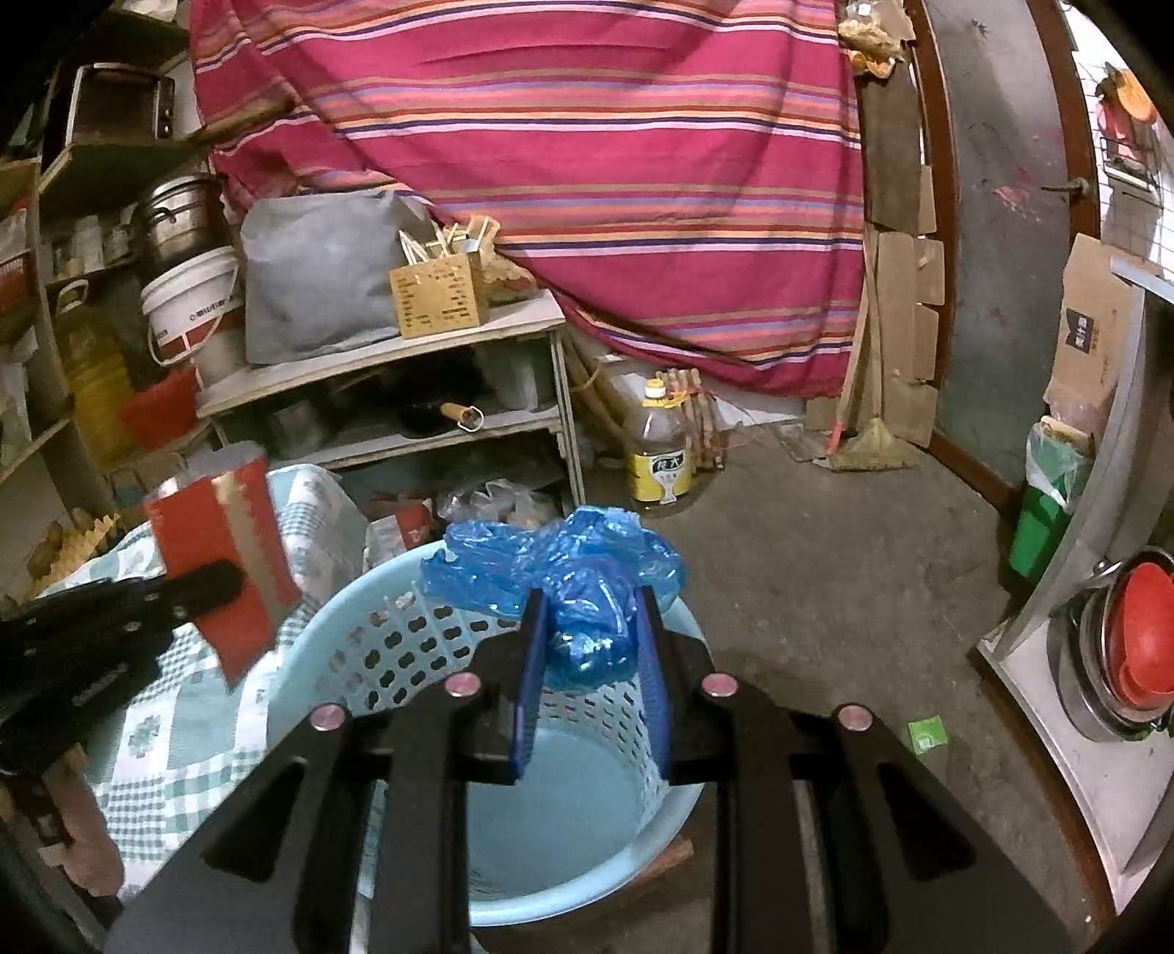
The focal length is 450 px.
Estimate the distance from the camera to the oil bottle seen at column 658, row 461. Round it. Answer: 105 cm.
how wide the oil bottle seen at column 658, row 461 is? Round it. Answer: 14 cm.
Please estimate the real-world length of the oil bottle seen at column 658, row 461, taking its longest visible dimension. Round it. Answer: 30 cm.
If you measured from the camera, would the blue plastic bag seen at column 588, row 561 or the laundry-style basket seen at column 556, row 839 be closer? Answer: The blue plastic bag.
